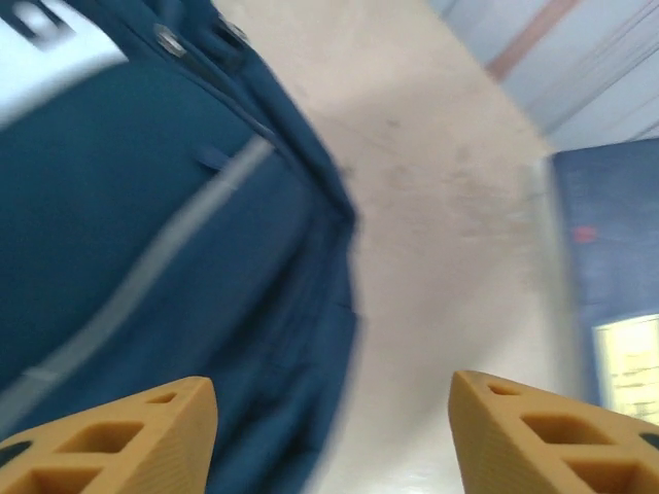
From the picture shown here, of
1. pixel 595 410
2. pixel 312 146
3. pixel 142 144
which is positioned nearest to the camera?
pixel 595 410

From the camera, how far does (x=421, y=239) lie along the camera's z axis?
0.36m

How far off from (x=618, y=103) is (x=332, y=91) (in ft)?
1.27

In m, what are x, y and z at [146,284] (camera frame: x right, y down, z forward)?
(-0.086, 0.019, 0.192)

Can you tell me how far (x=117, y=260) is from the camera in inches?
7.67

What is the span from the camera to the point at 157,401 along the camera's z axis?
79 mm

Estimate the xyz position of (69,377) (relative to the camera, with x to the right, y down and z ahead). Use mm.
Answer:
(-109, 57, 169)

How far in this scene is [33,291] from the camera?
176 mm

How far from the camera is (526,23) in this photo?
0.54 m

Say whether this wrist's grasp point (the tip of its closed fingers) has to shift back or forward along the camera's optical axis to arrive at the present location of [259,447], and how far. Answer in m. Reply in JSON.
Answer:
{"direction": "forward", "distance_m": 0.091}

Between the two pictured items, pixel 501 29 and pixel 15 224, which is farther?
pixel 501 29

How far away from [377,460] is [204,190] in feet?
0.68

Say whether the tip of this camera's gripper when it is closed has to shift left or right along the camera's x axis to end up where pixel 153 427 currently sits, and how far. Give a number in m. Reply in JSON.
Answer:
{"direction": "left", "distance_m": 0.030}

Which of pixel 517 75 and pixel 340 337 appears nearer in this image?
pixel 340 337

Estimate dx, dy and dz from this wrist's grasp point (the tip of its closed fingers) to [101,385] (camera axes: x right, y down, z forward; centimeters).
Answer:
(-9.8, 2.7, 7.8)

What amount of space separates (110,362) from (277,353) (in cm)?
7.8

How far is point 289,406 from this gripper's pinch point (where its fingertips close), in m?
0.11

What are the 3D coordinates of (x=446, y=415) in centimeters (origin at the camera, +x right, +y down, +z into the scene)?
(9.2, 12.9, 30.2)

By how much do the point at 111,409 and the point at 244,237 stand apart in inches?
5.79

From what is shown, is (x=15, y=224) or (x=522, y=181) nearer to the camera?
(x=15, y=224)

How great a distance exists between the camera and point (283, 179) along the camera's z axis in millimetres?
249

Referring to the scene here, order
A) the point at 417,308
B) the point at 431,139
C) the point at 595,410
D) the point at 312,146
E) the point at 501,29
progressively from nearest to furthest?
the point at 595,410, the point at 312,146, the point at 417,308, the point at 431,139, the point at 501,29

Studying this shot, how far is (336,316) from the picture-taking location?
0.788 ft

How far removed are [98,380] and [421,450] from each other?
0.22 metres

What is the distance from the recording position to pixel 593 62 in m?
0.51

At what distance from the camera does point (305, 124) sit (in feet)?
0.96

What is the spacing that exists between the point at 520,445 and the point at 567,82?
618mm
